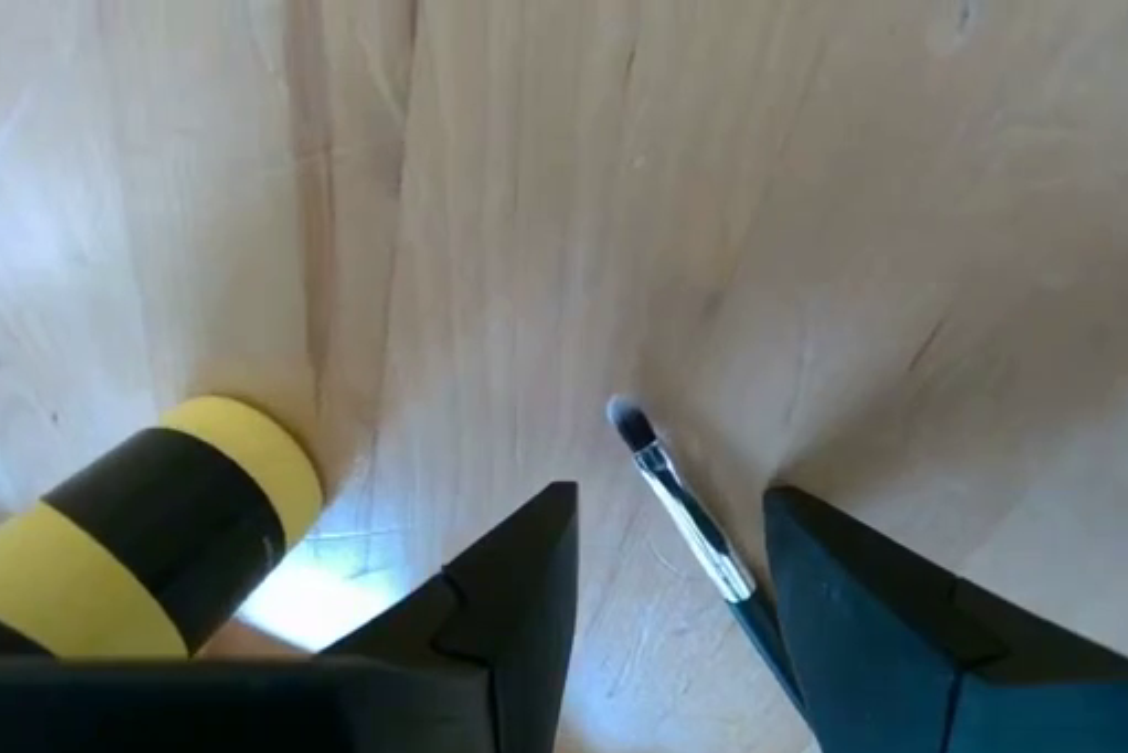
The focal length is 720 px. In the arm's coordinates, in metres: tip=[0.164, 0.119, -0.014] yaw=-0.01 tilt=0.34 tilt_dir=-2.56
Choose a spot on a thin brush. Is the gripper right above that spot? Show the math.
Thin brush: at (683, 508)
Spot straight below the gripper: (684, 510)
Offset right in the picture ≈ -0.001 m
Offset up in the picture ≈ 0.000 m
Picture right, in the arm's axes = (cos(yaw), sin(yaw)) = (cos(-0.01), sin(-0.01)) = (1.000, -0.010)
Picture up, in the arm's axes = (-sin(yaw), cos(yaw)) = (0.010, 1.000)
Move = offset right × picture right + offset up × picture up = -0.001 × (1.000, -0.010) + 0.000 × (0.010, 1.000) = (-0.001, 0.000) m
New position = tip + move = (0.164, 0.119) + (-0.001, 0.000) = (0.163, 0.119) m
Length of the move = √((-0.001)² + 0.000²) = 0.001 m
Lined up (within 0.02 m)? 0.001 < 0.02, so yes
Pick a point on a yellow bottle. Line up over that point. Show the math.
Yellow bottle: at (144, 531)
Spot straight below the gripper: (684, 510)
Offset right in the picture ≈ -0.078 m
Offset up in the picture ≈ -0.003 m
Picture right, in the arm's axes = (cos(yaw), sin(yaw)) = (cos(-0.01), sin(-0.01)) = (1.000, -0.010)
Picture up, in the arm's axes = (-sin(yaw), cos(yaw)) = (0.010, 1.000)
Move = offset right × picture right + offset up × picture up = -0.078 × (1.000, -0.010) + (-0.003) × (0.010, 1.000) = (-0.078, -0.002) m
New position = tip + move = (0.164, 0.119) + (-0.078, -0.002) = (0.086, 0.117) m
Length of the move = √((-0.078)² + (-0.002)²) = 0.078 m
Already lined up (within 0.02 m)? 0.078 ≥ 0.02, so no
